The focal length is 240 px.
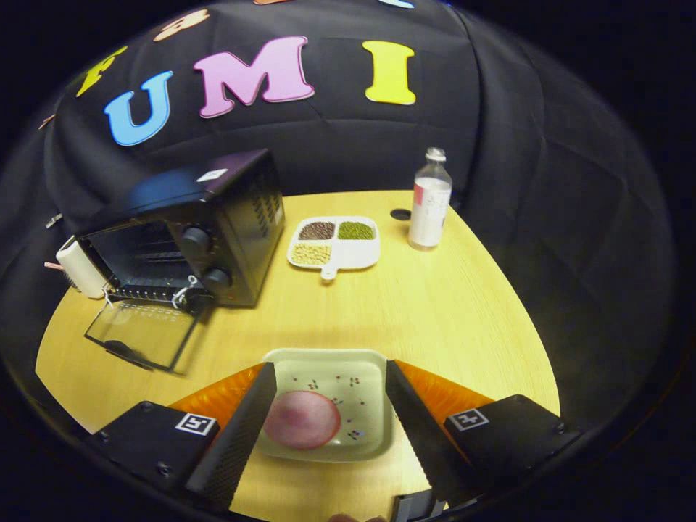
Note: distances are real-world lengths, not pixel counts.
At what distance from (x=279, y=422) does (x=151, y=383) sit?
0.20m

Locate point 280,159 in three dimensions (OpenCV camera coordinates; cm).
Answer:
(-19.6, -35.8, 64.1)

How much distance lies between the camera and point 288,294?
33.4 cm

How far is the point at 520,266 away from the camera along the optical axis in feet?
2.24

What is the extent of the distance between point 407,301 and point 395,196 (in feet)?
1.18

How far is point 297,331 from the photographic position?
28.3 cm

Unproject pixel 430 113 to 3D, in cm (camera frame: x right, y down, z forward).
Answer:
(28.0, -55.1, 59.5)

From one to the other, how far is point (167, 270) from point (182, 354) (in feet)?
0.65

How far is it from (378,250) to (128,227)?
36.2cm

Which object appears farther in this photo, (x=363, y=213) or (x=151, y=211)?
(x=363, y=213)

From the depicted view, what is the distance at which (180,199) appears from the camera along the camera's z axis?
0.616ft

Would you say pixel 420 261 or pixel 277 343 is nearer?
pixel 277 343

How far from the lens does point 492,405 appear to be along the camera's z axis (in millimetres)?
66

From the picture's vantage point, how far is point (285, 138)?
600 millimetres

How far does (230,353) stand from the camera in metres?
0.25

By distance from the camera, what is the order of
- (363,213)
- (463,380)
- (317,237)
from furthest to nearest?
1. (363,213)
2. (317,237)
3. (463,380)

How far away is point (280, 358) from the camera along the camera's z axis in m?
0.24

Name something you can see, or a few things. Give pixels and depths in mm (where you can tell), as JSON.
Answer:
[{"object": "black toaster oven", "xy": [197, 232], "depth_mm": 204}, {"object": "white divided tray", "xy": [357, 251], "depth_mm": 383}, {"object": "pale wooden counter", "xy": [436, 311], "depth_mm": 296}, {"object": "white cylinder", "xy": [79, 268]}, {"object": "food", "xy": [301, 420], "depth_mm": 176}, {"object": "upright clear bottle", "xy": [431, 199]}]
